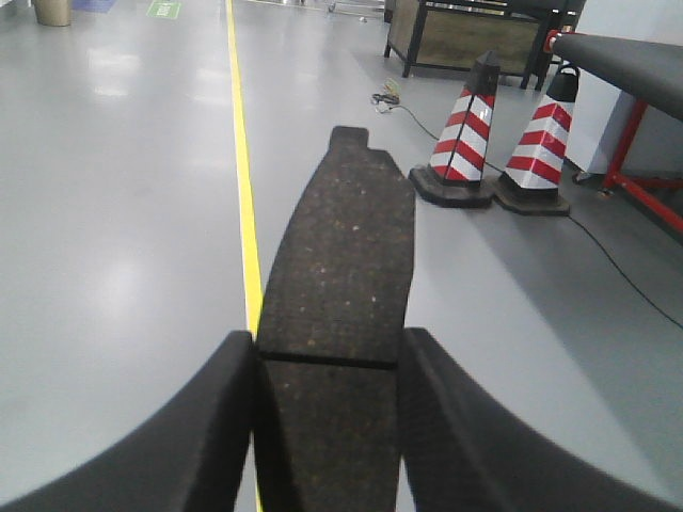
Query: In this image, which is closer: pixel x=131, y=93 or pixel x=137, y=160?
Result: Pixel x=137, y=160.
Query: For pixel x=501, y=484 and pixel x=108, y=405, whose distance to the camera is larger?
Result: Pixel x=108, y=405.
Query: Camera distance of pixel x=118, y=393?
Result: 1.30m.
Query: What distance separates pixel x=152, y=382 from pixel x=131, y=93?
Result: 2.19m.
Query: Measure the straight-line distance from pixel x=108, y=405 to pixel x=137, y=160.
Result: 1.36m.
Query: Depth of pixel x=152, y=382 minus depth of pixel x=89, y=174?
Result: -0.86m.
